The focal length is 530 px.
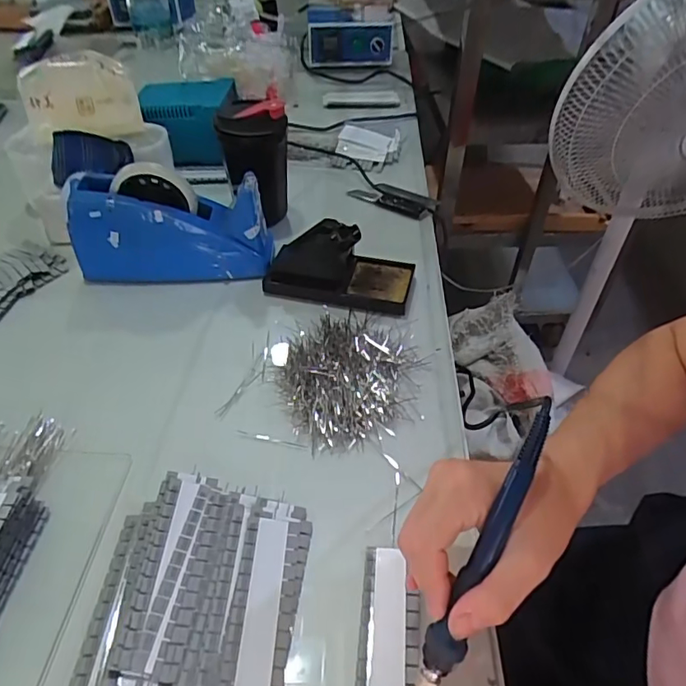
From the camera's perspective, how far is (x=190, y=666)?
32.2 cm

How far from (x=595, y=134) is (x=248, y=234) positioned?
1.762 feet

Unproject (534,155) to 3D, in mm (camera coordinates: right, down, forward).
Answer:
(510, -502, 1426)

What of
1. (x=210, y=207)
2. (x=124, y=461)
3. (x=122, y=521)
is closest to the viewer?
(x=122, y=521)

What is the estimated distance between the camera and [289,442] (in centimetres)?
46.1

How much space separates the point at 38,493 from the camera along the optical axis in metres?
0.417

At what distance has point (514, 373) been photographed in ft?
3.310

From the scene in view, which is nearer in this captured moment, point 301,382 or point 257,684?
point 257,684

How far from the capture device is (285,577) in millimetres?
371

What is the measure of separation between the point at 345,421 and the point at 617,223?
0.818 metres

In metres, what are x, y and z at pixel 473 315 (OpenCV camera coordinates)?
(0.269, -0.057, 1.103)

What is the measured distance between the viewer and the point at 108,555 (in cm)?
38.5

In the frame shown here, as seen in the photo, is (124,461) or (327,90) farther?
(327,90)

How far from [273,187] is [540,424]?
0.484 m

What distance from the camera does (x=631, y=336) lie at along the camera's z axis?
1.670m

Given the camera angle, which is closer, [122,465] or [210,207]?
[122,465]

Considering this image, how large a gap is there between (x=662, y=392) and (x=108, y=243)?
54.3cm

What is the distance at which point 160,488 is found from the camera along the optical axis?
40.3 cm

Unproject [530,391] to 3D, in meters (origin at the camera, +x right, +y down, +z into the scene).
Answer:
(0.341, 0.087, 0.969)

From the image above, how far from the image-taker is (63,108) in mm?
618

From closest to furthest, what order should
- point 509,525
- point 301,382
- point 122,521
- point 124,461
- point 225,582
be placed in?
1. point 509,525
2. point 225,582
3. point 122,521
4. point 124,461
5. point 301,382

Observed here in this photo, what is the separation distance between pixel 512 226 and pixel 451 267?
0.195 m

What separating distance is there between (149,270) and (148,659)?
15.91 inches
